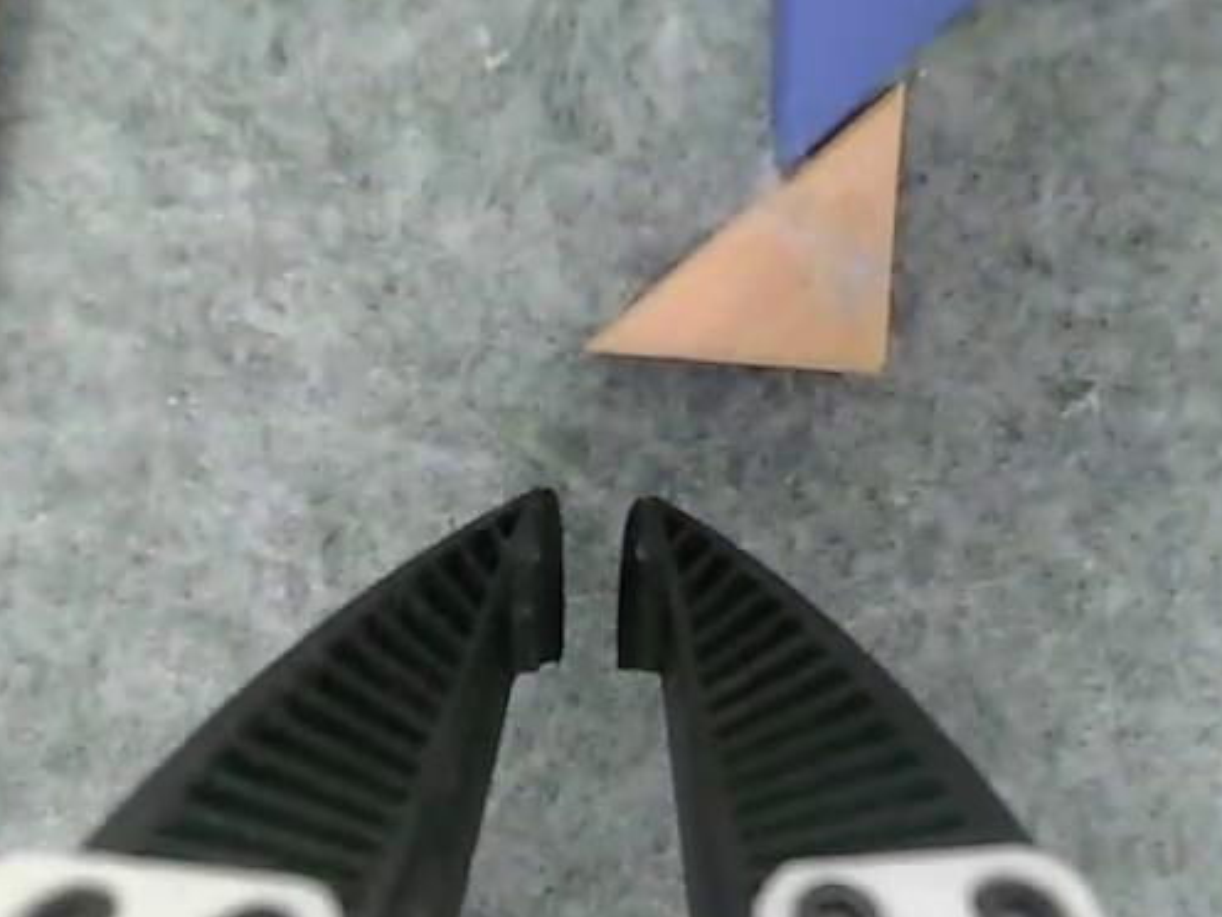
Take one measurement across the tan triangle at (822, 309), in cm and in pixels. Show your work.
True size ≈ 2.4 cm
Edge pixels: (743, 212), (873, 373)
Apparent size = sqrt((873 - 743)^2 + (373 - 212)^2) = 207 px
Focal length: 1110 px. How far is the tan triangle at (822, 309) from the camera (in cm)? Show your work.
Distance from the camera = focal length * true size / apparent size = 1110 * 2.4 / 207 = 12.9 cm
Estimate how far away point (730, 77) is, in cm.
13.7
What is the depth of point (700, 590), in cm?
11.3
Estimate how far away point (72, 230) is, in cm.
12.9
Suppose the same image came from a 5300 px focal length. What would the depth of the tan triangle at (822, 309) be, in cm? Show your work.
Distance from the camera = focal length * true size / apparent size = 5300 * 2.4 / 207 = 61.4 cm
